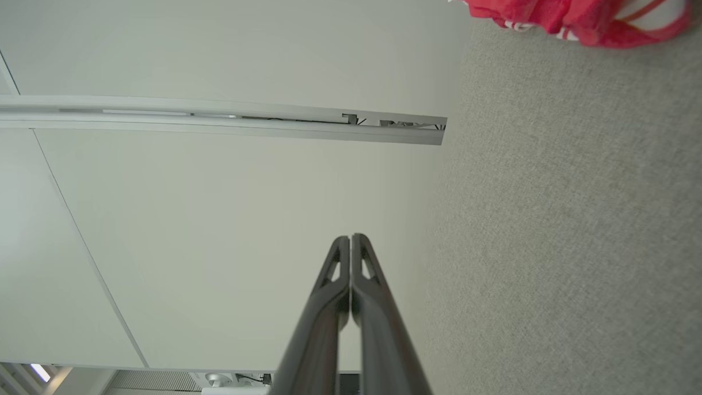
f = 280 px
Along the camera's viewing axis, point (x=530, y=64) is 20.5 centimetres out.
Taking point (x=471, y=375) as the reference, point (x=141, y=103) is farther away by 29.7 centimetres.
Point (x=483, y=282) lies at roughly 24.9 centimetres from the camera.
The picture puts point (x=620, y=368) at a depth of 12.7 centimetres.
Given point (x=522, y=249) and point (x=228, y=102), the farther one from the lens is point (x=228, y=102).
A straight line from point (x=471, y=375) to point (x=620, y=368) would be 15.7 centimetres long.
